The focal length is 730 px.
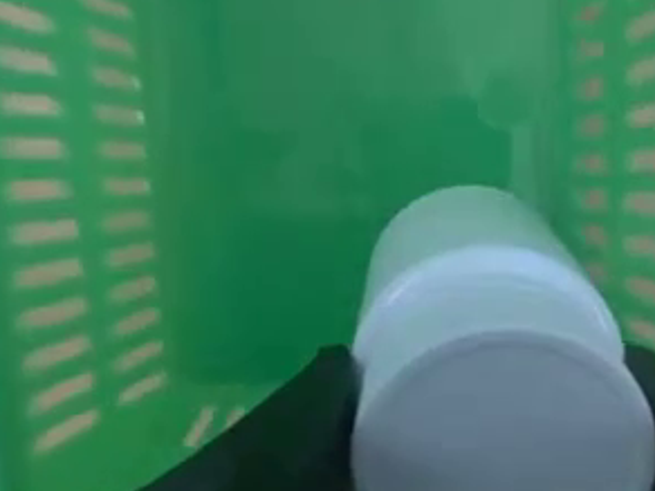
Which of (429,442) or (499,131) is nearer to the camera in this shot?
(429,442)

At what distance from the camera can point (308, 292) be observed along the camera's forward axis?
164mm

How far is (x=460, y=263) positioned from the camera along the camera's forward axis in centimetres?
9.8

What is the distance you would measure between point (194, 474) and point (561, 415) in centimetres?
4.1

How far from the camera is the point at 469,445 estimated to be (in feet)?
0.274

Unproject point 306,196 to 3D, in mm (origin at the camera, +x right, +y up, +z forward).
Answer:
(-4, 11, 161)

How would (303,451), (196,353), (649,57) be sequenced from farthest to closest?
(196,353) > (649,57) > (303,451)

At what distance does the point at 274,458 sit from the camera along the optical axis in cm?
7.2

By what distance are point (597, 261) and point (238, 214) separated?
79 millimetres

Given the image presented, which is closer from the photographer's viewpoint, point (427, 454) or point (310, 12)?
point (427, 454)

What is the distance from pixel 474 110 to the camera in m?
0.154

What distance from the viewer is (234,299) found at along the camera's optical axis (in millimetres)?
166

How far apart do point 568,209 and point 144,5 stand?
0.100 meters

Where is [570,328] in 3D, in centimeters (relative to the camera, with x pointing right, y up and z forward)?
(2.8, -1.0, 8.2)

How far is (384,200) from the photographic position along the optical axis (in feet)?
0.520

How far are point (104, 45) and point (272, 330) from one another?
70 millimetres

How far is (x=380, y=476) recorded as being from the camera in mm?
86

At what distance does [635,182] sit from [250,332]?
0.297 ft

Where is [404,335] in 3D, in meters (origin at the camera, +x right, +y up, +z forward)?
(0.010, -0.011, 0.090)

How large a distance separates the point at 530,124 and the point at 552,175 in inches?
0.47

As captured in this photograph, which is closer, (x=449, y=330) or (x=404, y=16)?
(x=449, y=330)

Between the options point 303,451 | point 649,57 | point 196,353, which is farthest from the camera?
point 196,353

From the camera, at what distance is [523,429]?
8.2 centimetres
